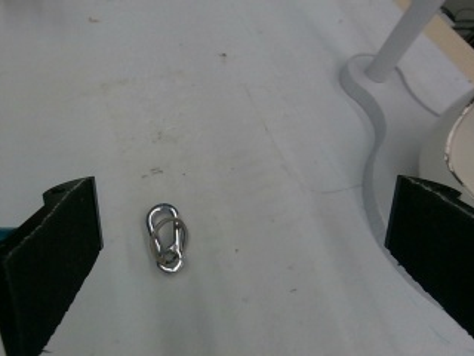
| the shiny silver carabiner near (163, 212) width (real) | 25 millimetres |
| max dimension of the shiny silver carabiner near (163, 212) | 48 millimetres |
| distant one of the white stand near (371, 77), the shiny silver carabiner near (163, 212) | The white stand |
